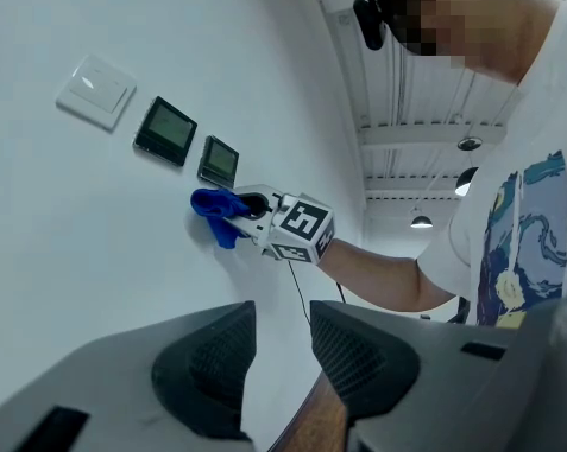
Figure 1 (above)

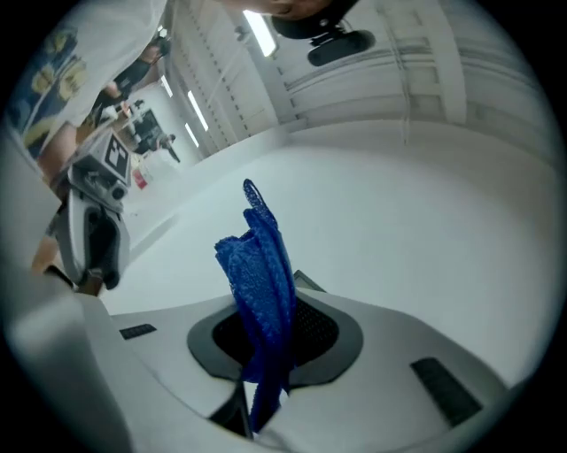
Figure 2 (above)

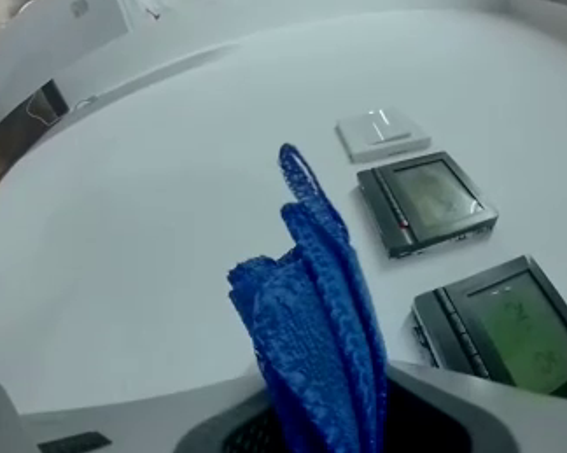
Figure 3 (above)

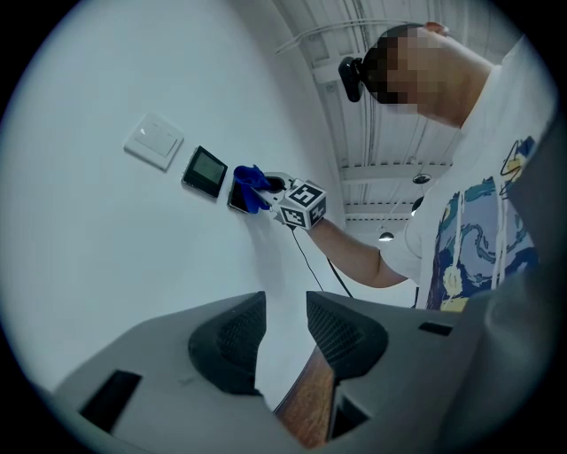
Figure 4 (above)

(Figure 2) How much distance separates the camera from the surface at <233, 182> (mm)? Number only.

932

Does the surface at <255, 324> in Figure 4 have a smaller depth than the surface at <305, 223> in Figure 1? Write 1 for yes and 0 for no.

1

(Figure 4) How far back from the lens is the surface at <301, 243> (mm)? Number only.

727

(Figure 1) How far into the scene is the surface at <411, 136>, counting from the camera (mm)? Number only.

2011

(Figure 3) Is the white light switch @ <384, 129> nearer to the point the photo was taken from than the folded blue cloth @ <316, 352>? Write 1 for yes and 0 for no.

0

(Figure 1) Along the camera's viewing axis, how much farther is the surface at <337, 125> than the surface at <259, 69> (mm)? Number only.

1045

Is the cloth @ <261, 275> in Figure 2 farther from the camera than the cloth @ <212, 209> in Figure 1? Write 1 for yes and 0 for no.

0

